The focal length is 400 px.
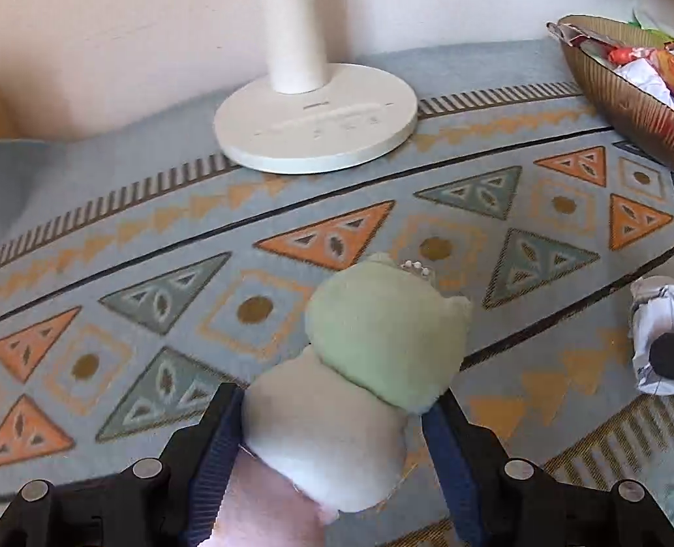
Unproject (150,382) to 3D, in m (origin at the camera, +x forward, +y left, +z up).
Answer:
(0.176, 0.091, -0.053)

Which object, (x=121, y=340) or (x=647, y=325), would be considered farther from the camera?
(x=121, y=340)

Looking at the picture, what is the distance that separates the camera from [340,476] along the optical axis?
93 mm

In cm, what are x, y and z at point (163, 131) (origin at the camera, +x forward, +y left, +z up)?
(31.5, 15.2, 12.7)

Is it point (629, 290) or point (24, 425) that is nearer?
point (24, 425)

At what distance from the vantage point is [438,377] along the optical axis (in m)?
0.110

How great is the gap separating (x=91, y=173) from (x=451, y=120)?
30.4 cm

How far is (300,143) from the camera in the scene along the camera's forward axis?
0.257m

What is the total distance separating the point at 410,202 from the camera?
23.9cm

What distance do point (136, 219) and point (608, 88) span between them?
1.172ft

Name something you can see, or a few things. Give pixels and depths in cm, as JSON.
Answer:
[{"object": "plush toy", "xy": [368, 375], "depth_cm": 11.3}, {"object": "paper ball", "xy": [661, 329], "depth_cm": 13.2}]

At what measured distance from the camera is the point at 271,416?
4.19 inches

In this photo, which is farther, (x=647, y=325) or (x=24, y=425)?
(x=24, y=425)

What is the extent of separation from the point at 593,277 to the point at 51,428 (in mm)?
310

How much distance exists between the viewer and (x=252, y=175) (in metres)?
0.265

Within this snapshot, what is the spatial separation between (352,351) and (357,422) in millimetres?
25

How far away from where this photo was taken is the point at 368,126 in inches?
10.42

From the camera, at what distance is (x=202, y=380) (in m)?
0.177
